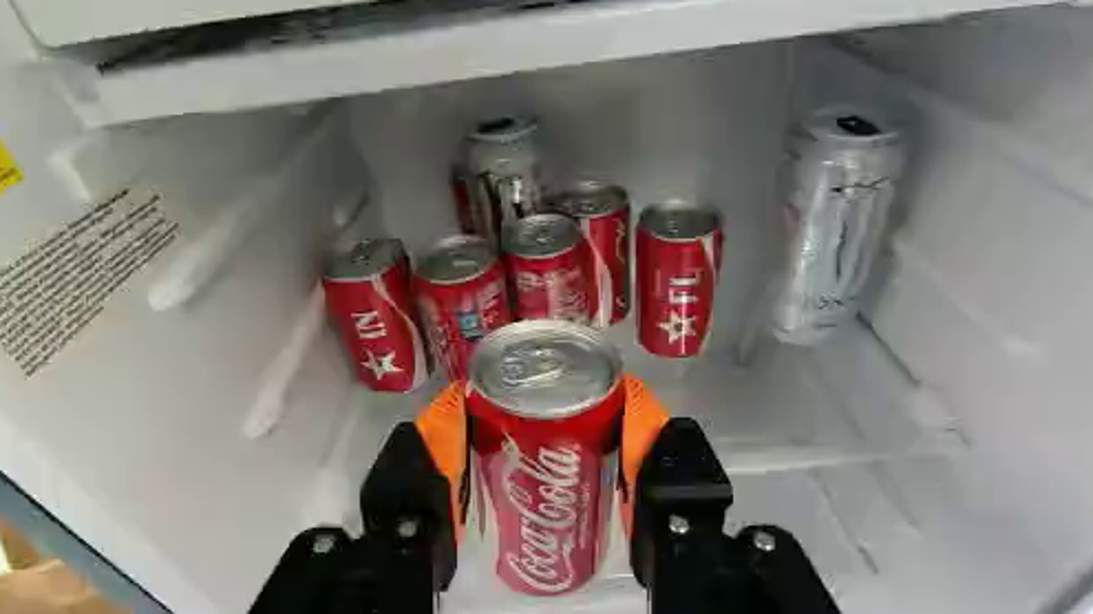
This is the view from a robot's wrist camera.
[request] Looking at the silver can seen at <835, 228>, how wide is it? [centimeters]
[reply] 5.5 cm
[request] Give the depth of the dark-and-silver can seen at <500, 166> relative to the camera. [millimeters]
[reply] 363 mm
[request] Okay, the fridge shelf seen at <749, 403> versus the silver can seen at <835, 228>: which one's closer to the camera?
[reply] the silver can
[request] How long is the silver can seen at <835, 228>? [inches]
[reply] 6.1 in
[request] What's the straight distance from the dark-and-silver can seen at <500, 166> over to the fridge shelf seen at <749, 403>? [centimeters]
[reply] 35.1 cm
